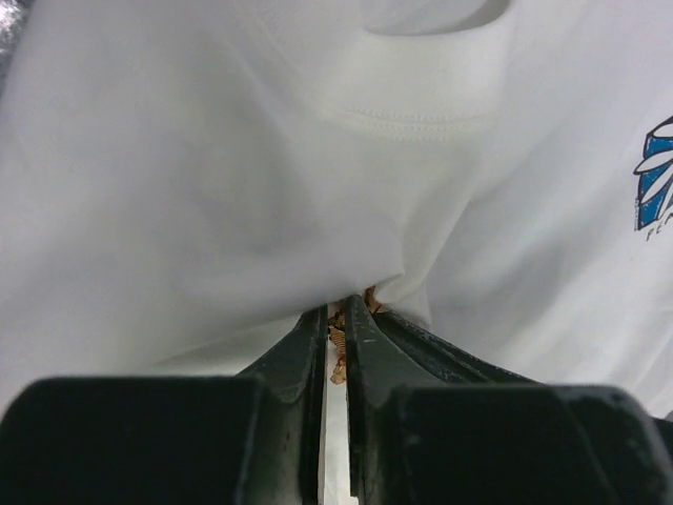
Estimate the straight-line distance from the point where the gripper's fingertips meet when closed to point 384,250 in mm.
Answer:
26

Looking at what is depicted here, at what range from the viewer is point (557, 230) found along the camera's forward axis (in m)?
0.20

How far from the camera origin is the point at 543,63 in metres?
0.15

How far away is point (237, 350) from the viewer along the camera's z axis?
0.14 meters

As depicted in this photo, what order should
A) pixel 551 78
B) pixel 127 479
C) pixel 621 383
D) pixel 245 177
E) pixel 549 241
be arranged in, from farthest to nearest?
1. pixel 621 383
2. pixel 549 241
3. pixel 551 78
4. pixel 245 177
5. pixel 127 479

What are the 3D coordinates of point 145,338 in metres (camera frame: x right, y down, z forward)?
(-0.059, 0.025, 0.123)

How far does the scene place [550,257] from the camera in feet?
0.69

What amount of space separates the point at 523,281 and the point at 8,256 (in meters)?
0.20

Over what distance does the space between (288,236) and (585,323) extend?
22.3 centimetres

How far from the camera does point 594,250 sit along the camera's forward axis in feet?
0.74

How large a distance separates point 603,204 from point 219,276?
194mm

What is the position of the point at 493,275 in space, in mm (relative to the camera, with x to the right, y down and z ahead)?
(71, 10, 194)

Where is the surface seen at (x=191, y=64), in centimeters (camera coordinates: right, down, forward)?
(-3.6, -4.5, 9.7)

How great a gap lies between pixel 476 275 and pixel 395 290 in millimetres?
46

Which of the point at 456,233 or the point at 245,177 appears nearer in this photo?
the point at 245,177

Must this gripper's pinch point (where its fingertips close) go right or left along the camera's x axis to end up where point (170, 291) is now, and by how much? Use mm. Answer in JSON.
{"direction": "left", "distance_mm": 49}

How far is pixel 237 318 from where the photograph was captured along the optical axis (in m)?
0.13

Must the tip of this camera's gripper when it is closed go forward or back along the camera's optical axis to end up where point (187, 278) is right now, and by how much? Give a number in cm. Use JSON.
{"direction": "back", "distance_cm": 2.8}

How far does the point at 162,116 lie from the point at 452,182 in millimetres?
100

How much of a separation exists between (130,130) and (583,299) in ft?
0.82

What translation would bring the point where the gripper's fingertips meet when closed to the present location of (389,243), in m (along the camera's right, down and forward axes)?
(0.019, -0.023, 0.002)

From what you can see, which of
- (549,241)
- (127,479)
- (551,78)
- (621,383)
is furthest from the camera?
(621,383)

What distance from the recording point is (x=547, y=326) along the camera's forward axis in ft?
0.79

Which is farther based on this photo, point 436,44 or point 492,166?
point 492,166

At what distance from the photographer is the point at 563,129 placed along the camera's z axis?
0.564 ft

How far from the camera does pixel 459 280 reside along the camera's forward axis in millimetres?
183

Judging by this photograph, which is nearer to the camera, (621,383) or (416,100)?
(416,100)
